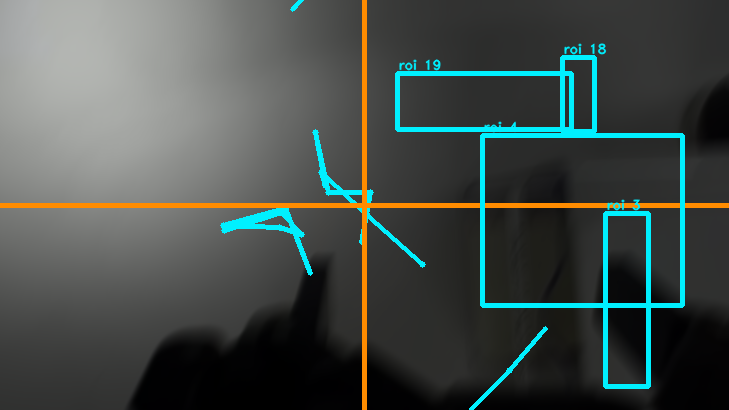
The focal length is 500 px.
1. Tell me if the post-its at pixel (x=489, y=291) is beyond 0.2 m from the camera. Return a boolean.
true
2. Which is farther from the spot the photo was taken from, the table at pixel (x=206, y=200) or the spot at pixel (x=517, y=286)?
Of the table at pixel (x=206, y=200) and the spot at pixel (x=517, y=286), the one farther from the camera is the table at pixel (x=206, y=200).
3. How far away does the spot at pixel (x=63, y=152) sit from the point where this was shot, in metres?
The scene depth at the spot at pixel (x=63, y=152) is 0.293 m.
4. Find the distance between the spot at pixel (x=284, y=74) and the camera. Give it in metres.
The distance between the camera and the spot at pixel (x=284, y=74) comes out to 0.310 m.
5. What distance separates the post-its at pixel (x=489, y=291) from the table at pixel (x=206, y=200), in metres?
The distance of the post-its at pixel (x=489, y=291) from the table at pixel (x=206, y=200) is about 0.176 m.
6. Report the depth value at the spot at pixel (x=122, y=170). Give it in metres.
The scene depth at the spot at pixel (x=122, y=170) is 0.296 m.
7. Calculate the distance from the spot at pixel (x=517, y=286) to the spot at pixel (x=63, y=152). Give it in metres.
Measured in 3D, the distance from the spot at pixel (x=517, y=286) to the spot at pixel (x=63, y=152) is 0.260 m.
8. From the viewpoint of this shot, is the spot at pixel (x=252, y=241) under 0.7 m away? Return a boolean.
true
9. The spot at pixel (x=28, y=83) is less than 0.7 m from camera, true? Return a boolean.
true
